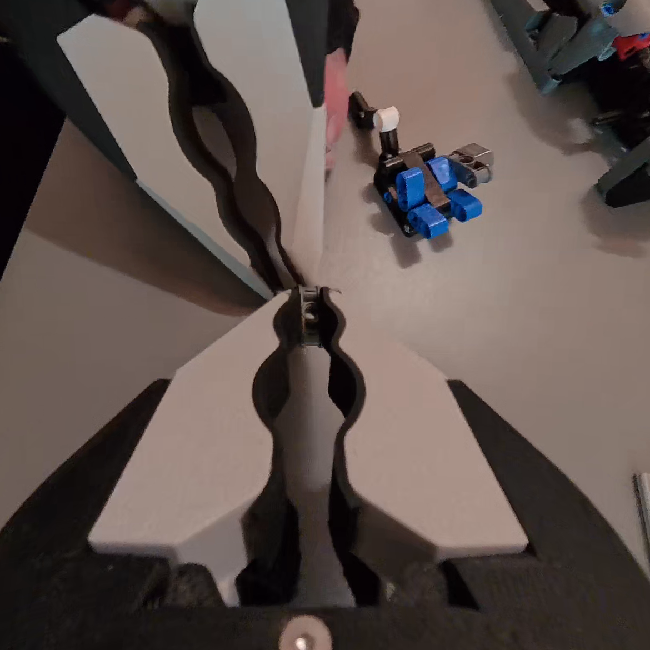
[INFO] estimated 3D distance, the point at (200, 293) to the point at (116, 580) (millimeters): 125
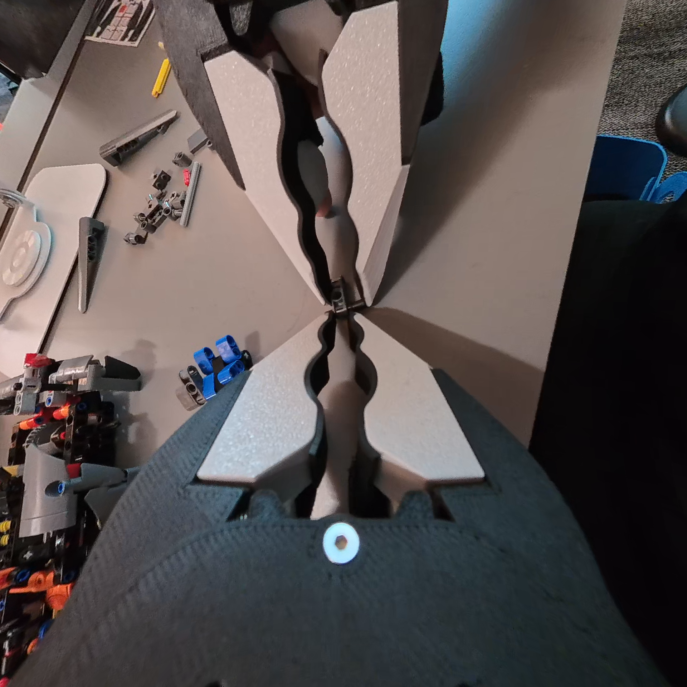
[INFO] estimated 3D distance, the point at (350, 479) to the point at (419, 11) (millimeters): 169
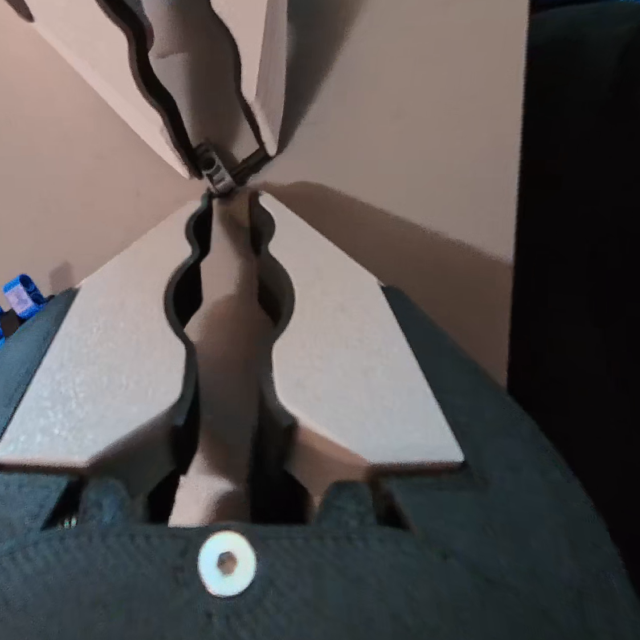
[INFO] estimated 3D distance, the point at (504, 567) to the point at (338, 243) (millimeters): 97
